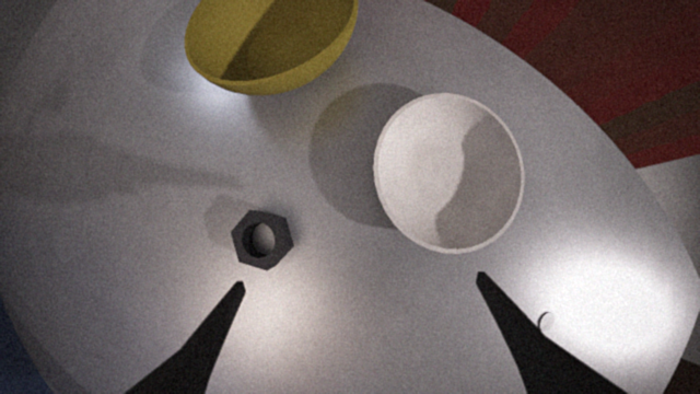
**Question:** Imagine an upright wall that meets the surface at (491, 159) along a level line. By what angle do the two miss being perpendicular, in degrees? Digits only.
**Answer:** 39

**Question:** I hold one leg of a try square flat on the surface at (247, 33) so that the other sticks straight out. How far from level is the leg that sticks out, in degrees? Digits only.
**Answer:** 41

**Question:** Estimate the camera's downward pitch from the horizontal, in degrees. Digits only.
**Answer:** 85

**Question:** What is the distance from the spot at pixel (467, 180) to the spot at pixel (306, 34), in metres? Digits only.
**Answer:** 0.182

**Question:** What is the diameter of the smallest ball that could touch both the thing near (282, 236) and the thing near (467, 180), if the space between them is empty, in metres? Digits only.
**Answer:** 0.068

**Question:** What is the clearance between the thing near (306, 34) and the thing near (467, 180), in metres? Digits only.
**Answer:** 0.054

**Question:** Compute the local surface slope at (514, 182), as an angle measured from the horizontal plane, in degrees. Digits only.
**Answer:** 62

